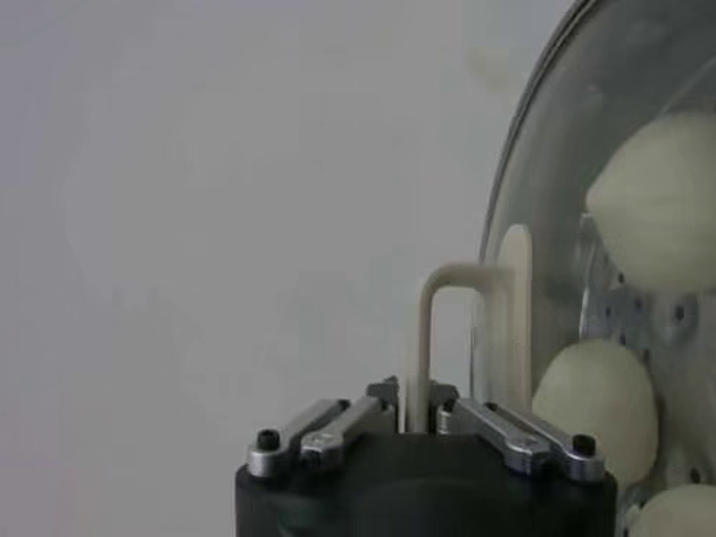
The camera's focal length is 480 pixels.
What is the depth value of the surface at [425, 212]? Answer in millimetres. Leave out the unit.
518

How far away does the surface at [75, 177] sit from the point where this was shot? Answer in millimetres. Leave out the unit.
551

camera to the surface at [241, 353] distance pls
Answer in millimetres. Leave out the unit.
493

